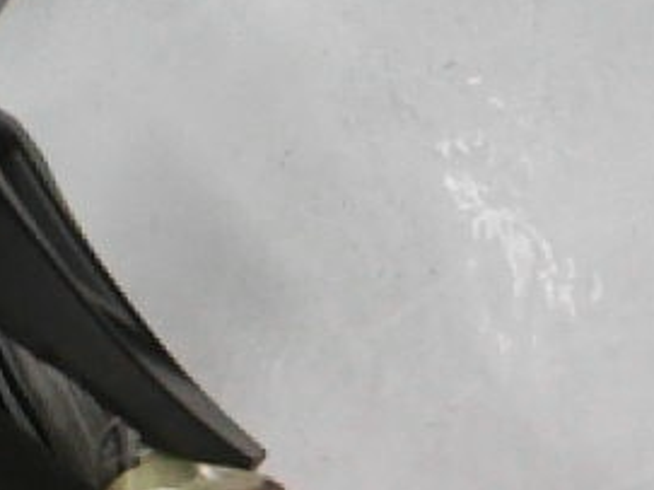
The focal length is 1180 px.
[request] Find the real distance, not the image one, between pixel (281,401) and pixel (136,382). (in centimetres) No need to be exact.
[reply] approx. 13 centimetres
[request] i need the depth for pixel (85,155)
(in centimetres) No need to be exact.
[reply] approx. 37 centimetres
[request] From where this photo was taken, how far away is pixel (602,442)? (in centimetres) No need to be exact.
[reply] approx. 24 centimetres
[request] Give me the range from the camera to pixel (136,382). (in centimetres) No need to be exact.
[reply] approx. 16 centimetres
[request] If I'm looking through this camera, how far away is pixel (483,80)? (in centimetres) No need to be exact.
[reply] approx. 29 centimetres
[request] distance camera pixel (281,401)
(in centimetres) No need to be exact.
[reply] approx. 29 centimetres
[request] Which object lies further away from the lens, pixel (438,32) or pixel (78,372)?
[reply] pixel (438,32)
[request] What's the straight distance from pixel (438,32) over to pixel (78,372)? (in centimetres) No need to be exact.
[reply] approx. 17 centimetres
